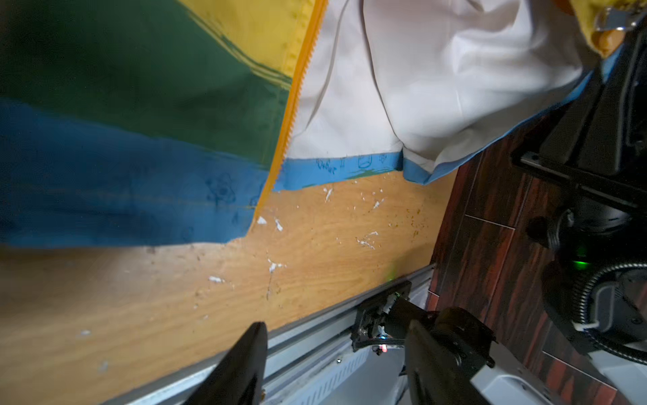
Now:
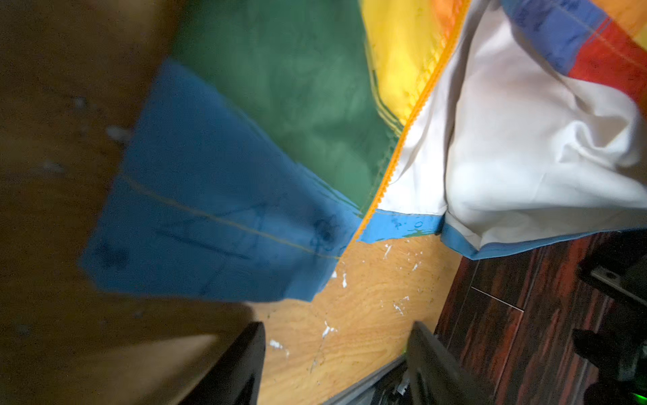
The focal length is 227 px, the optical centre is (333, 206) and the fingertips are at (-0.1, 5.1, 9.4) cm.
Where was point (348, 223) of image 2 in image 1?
[250, 177]
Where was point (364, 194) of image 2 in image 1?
[259, 149]
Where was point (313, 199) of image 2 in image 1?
[192, 163]
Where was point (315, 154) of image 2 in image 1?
[179, 126]
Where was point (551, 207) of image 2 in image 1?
[487, 115]
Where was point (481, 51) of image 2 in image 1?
out of view
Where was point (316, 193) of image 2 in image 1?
[195, 157]
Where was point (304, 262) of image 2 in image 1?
[204, 214]
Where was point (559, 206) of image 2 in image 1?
[492, 112]
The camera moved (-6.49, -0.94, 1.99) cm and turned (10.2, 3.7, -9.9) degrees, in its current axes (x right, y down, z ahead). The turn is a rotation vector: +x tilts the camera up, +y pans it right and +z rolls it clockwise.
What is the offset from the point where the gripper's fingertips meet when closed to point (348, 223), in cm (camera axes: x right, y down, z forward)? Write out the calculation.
Match in image 1: (250, 177)
Lens distortion: small
With the camera's turn undone = (250, 177) rotated by (-10.2, -3.7, 9.9) degrees = (237, 202)
Shift in x = 237 - 348 = -111 px
Pixels from centre = 237 - 333 = -96 px
Depth = (focal length * move right - pixels from centre * move ahead) / shift = (227 * (-6.49) - (-96) * 1.99) / (-111) = (-1473.23 - (-191.04)) / (-111) = -1282.19 / (-111) = 11.6 cm
Right of the camera = (x - centre x) * depth / focal length = (348 - 333) * 11.6 / 227 = 0.8 cm
Down from the camera = (y - centre y) * depth / focal length = (223 - 206) * 11.6 / 227 = 0.9 cm
From the fingertips = (right, down, depth) - fingertips = (0.8, 0.9, 11.6) - (-0.1, 5.1, 9.4) = (0.9, -4.2, 2.2) cm
If I closed now, would that point be between the fingertips? no
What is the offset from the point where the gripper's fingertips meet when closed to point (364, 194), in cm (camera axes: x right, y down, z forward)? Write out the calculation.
Match in image 1: (259, 149)
Lens distortion: small
With the camera's turn undone = (259, 149) rotated by (-10.2, -3.7, 9.9) degrees = (253, 177)
Shift in x = 253 - 364 = -111 px
Pixels from centre = 253 - 333 = -80 px
Depth = (focal length * move right - pixels from centre * move ahead) / shift = (227 * (-6.49) - (-80) * 1.99) / (-111) = (-1473.23 - (-159.2)) / (-111) = -1314.03 / (-111) = 11.8 cm
Right of the camera = (x - centre x) * depth / focal length = (364 - 333) * 11.8 / 227 = 1.6 cm
Down from the camera = (y - centre y) * depth / focal length = (194 - 206) * 11.8 / 227 = -0.6 cm
From the fingertips = (right, down, depth) - fingertips = (1.6, -0.6, 11.8) - (-0.1, 5.1, 9.4) = (1.7, -5.7, 2.4) cm
If I closed now, would that point be between the fingertips? no
